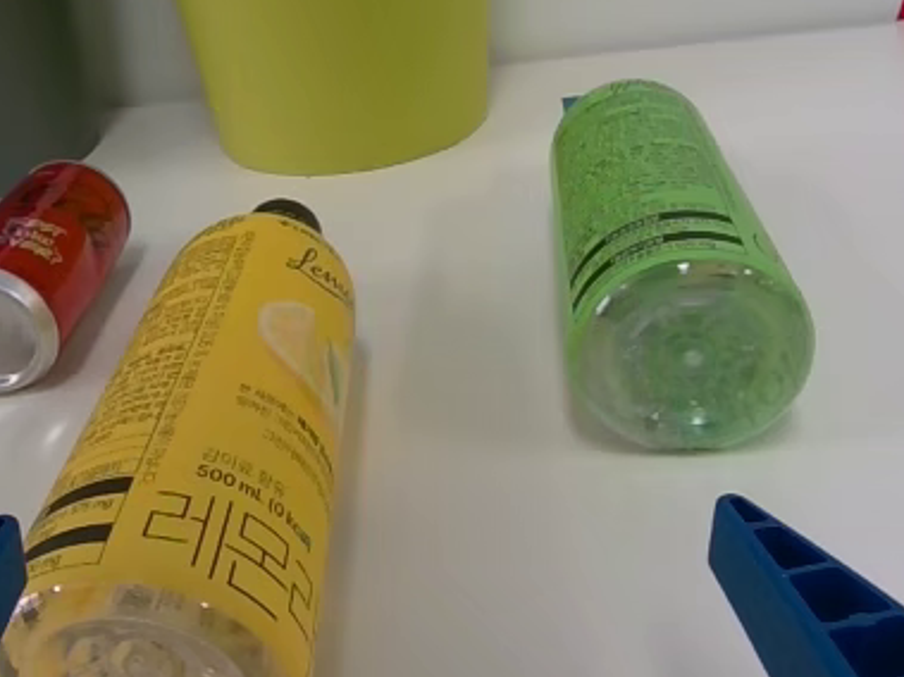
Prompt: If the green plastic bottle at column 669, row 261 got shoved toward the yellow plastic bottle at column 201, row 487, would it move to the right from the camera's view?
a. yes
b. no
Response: b

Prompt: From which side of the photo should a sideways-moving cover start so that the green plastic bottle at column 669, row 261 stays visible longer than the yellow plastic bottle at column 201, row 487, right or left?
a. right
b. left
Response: b

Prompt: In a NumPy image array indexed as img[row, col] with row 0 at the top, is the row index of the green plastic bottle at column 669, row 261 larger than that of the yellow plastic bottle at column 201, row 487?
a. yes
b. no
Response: b

